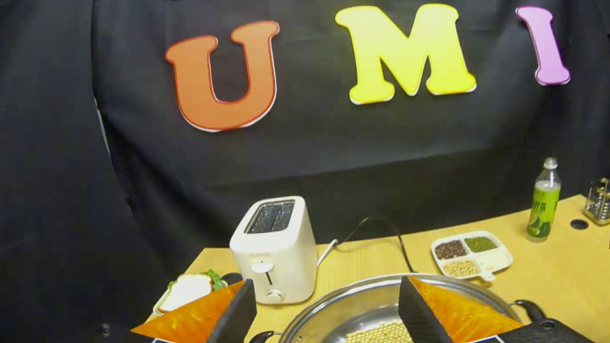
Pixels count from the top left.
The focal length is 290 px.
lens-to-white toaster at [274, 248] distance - 43 cm.
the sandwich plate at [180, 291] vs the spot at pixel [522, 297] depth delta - 15 cm.
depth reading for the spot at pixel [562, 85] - 56 cm.
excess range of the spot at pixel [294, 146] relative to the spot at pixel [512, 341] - 63 cm.
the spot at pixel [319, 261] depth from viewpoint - 59 cm.
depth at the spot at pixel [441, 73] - 61 cm.
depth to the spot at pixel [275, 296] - 45 cm.
